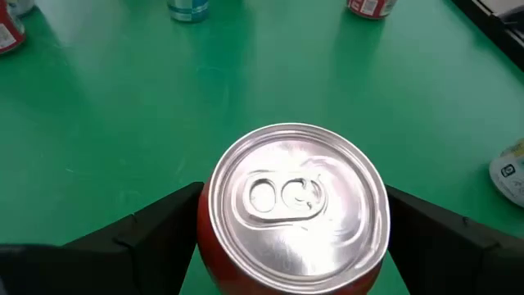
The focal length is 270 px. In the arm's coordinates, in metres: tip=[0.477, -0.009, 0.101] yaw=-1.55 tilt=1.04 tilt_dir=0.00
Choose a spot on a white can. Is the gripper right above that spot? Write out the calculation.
White can: at (506, 166)
Spot straight below the gripper: (292, 194)
Error right in the image: about 0.190 m
Error up in the image: about 0.071 m
Image right, in the arm's axes = (cos(yaw), sin(yaw)) = (cos(-1.55), sin(-1.55)) = (0.021, -1.000)
Image up, in the arm's axes = (-sin(yaw), cos(yaw)) = (1.000, 0.021)
Move = error right * image right + error up * image up = 0.190 * (0.021, -1.000) + 0.071 * (1.000, 0.021) = (0.075, -0.189) m
Goal = tip + move = (0.477, -0.009) + (0.075, -0.189) = (0.552, -0.198) m
Length of the move = sqrt(0.075^2 + (-0.189)^2) = 0.203 m
Lined up (within 0.02 m)? 0.203 >= 0.02, so no
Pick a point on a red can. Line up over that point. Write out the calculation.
Red can: at (293, 208)
Spot straight below the gripper: (292, 194)
Error right in the image: about -0.004 m
Error up in the image: about -0.019 m
Image right, in the arm's axes = (cos(yaw), sin(yaw)) = (cos(-1.55), sin(-1.55)) = (0.021, -1.000)
Image up, in the arm's axes = (-sin(yaw), cos(yaw)) = (1.000, 0.021)
Move = error right * image right + error up * image up = -0.004 * (0.021, -1.000) + (-0.019) * (1.000, 0.021) = (-0.019, 0.004) m
Goal = tip + move = (0.477, -0.009) + (-0.019, 0.004) = (0.458, -0.005) m
Length of the move = sqrt((-0.019)^2 + 0.004^2) = 0.019 m
Lined up before the move (within 0.02 m)? 0.019 < 0.02, so yes
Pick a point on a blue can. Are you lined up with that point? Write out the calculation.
Blue can: at (188, 15)
Spot straight below the gripper: (292, 194)
Error right in the image: about -0.108 m
Error up in the image: about 0.284 m
Image right, in the arm's axes = (cos(yaw), sin(yaw)) = (cos(-1.55), sin(-1.55)) = (0.021, -1.000)
Image up, in the arm's axes = (-sin(yaw), cos(yaw)) = (1.000, 0.021)
Move = error right * image right + error up * image up = -0.108 * (0.021, -1.000) + 0.284 * (1.000, 0.021) = (0.282, 0.114) m
Goal = tip + move = (0.477, -0.009) + (0.282, 0.114) = (0.759, 0.105) m
Length of the move = sqrt(0.282^2 + 0.114^2) = 0.304 m
Lined up (within 0.02 m)? 0.304 >= 0.02, so no
